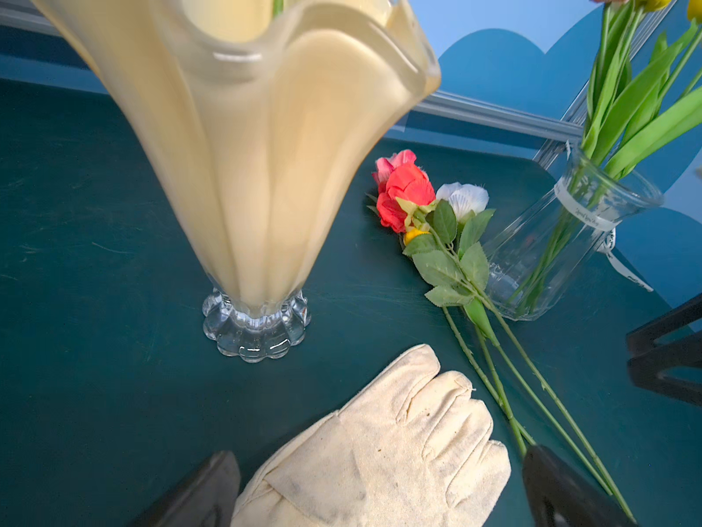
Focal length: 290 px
Relative to the camera, the glove sits at a depth of 23.3 cm.
The side of the gripper that the glove is on is the right.
